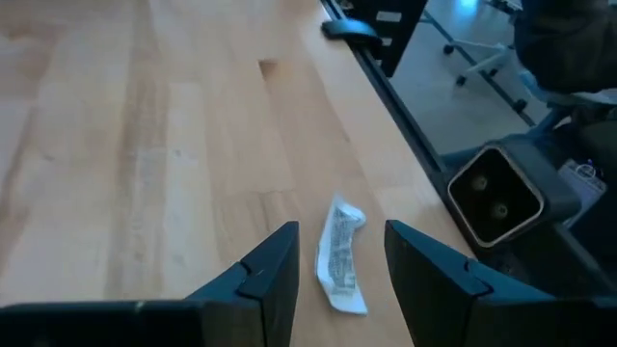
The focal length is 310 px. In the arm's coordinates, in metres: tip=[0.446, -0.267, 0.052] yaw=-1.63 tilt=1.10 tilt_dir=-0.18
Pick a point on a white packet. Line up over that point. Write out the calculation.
White packet: at (335, 271)
Going straight down, the gripper lands at: (309, 287)
Offset right in the image ≈ 0.012 m
Offset up in the image ≈ 0.007 m
Image right, in the arm's axes = (cos(yaw), sin(yaw)) = (cos(-1.63), sin(-1.63)) = (-0.059, -0.998)
Image up, in the arm's axes = (-sin(yaw), cos(yaw)) = (0.998, -0.059)
Move = offset right * image right + offset up * image up = 0.012 * (-0.059, -0.998) + 0.007 * (0.998, -0.059) = (0.006, -0.012) m
Goal = tip + move = (0.446, -0.267) + (0.006, -0.012) = (0.452, -0.279) m
Length of the move = sqrt(0.006^2 + (-0.012)^2) = 0.013 m
Lined up already (within 0.02 m)? 0.013 < 0.02, so yes
